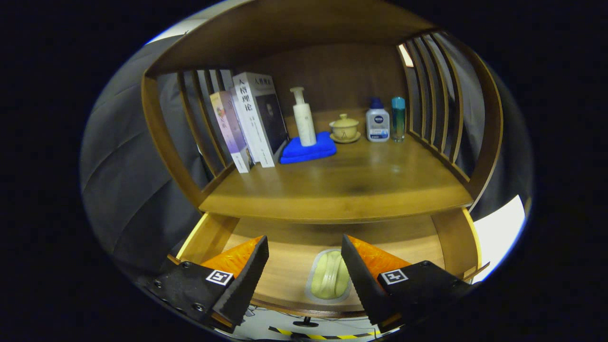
How far should the jaws open to grab the lidded cup in mm? Return JSON.
Answer: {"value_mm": 73}
How far is the pulled-out drawer from me, looking through this camera in mm? Return JSON.
Answer: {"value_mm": 254}
